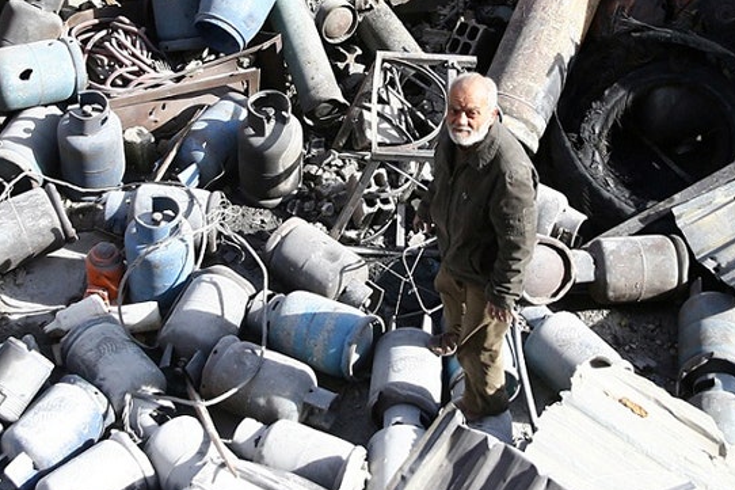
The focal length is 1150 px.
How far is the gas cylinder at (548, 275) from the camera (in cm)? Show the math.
Edge pixels: (547, 236), (547, 305)
Real size ≈ 34.8 cm
Size in the image = 305 − 236 = 69 px
Depth = focal length × real size ÷ size in the image = 1150 × 34.8 ÷ 69 = 580.0 cm
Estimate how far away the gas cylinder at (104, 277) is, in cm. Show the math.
Edge pixels: (109, 241), (109, 304)
Real size ≈ 31.5 cm
Size in the image = 304 − 241 = 63 px
Depth = focal length × real size ÷ size in the image = 1150 × 31.5 ÷ 63 = 575.0 cm
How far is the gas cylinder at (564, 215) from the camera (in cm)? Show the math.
Edge pixels: (535, 196), (587, 219)
Real size ≈ 30.4 cm
Size in the image = √((587 − 535)² + (219 − 196)²) = 57 px
Depth = focal length × real size ÷ size in the image = 1150 × 30.4 ÷ 57 = 613.3 cm
